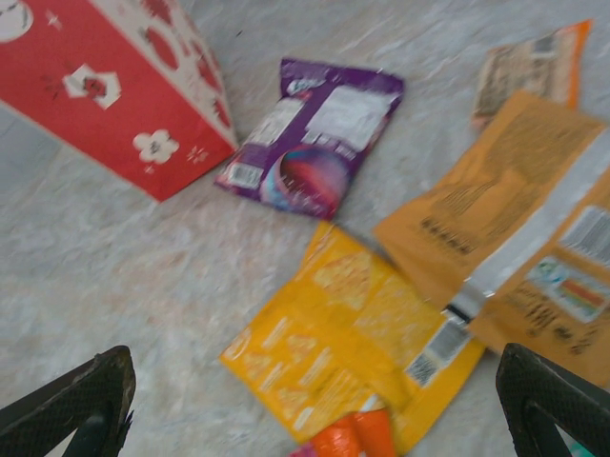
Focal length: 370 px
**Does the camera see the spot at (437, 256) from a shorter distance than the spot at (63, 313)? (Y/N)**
Y

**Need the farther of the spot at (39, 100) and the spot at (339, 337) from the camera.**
spot at (39, 100)

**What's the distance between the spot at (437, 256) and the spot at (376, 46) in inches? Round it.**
11

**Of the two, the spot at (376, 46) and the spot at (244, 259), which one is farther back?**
spot at (376, 46)

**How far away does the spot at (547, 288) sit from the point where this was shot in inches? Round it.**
8

